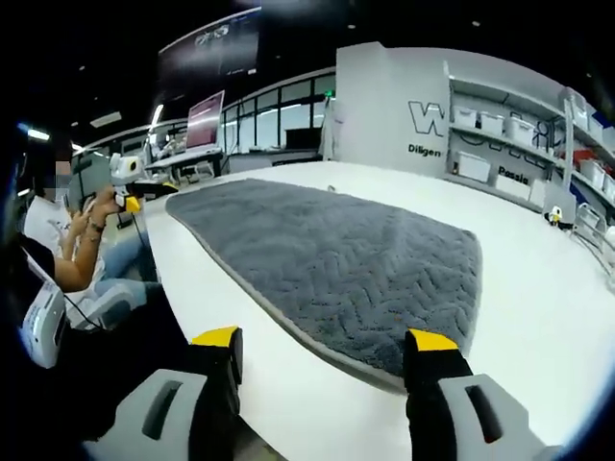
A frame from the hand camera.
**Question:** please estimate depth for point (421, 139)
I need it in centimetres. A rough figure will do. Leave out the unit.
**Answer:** 225

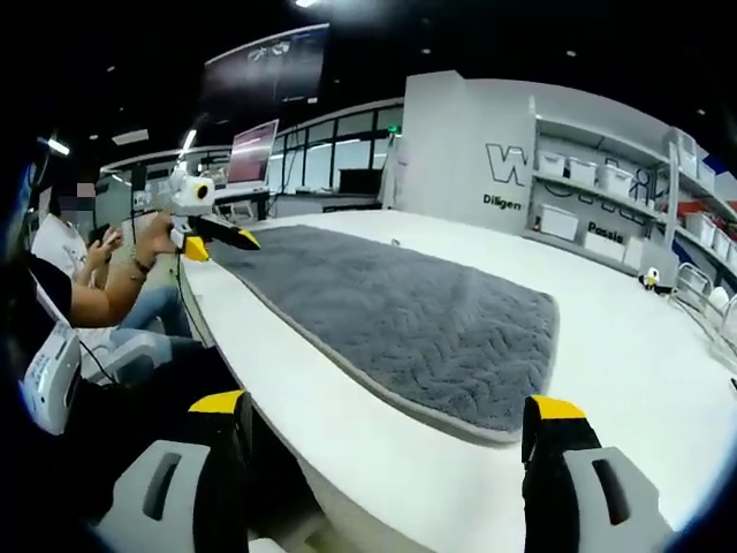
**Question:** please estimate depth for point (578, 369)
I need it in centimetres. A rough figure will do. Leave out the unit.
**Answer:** 18

